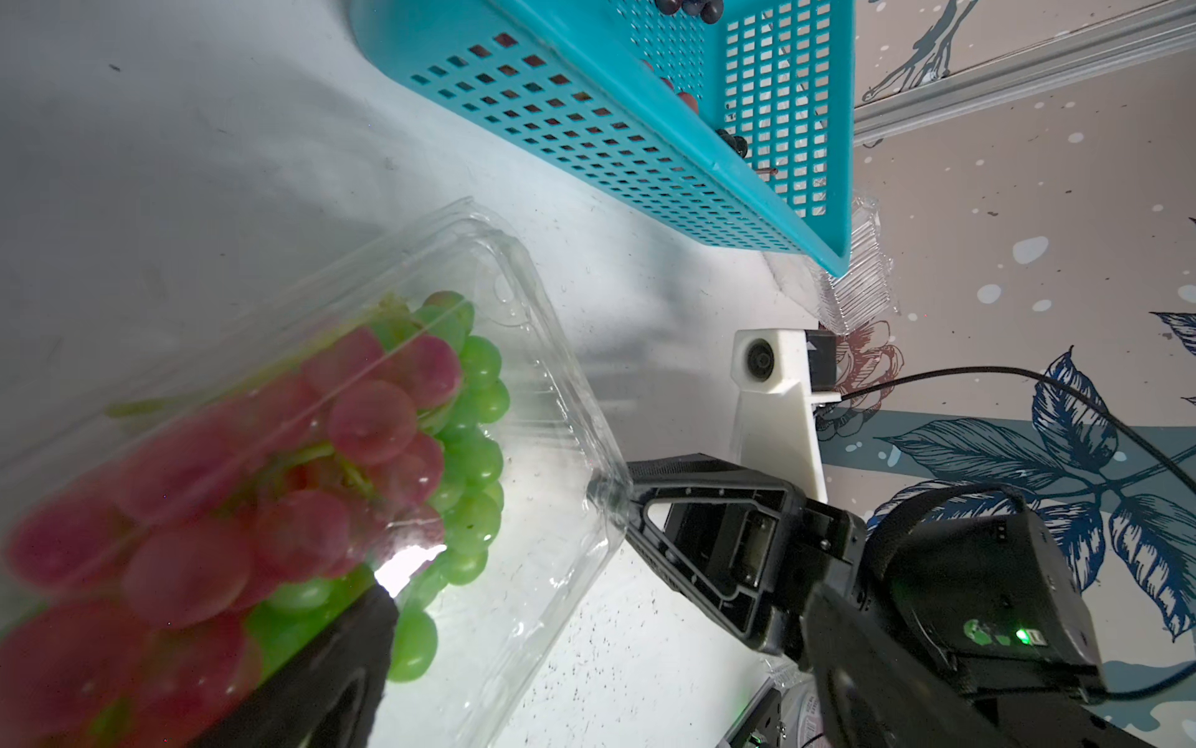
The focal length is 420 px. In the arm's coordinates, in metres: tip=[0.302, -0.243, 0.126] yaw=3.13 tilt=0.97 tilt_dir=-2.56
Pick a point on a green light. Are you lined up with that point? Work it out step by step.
Green light: pixel (1022, 636)
Going straight down, the gripper lands at: (380, 505)
Offset right in the picture: about 0.174 m
Offset up in the picture: about -0.056 m
Picture right, in the arm's axes = (cos(yaw), sin(yaw)) = (cos(3.13), sin(3.13)) = (-1.000, 0.012)
Picture up, in the arm's axes = (-sin(yaw), cos(yaw)) = (-0.012, -1.000)
Move = offset right * picture right + offset up * picture up = 0.174 * (-1.000, 0.012) + (-0.056) * (-0.012, -1.000) = (-0.173, 0.058) m
Goal = tip + move = (0.302, -0.243) + (-0.173, 0.058) = (0.129, -0.185) m
Length of the move = sqrt((-0.173)^2 + 0.058^2) = 0.182 m
Lined up (within 0.02 m)? 0.182 >= 0.02, so no
